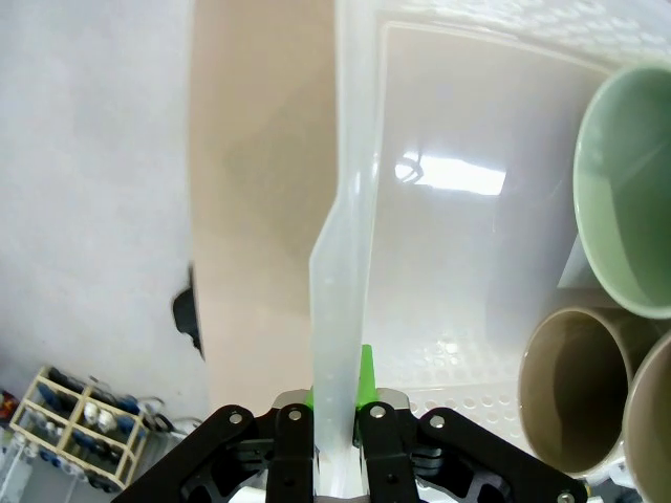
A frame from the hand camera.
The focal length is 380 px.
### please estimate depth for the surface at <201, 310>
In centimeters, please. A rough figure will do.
Approximately 24 cm.

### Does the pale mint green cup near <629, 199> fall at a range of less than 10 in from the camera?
Yes.

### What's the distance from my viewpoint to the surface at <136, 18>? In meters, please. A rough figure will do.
Approximately 0.86 m.

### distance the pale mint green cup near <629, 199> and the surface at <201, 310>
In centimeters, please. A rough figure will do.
Approximately 26 cm.

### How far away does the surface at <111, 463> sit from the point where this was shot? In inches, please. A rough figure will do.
Approximately 80 in.

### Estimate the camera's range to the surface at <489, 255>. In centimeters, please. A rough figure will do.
Approximately 18 cm.

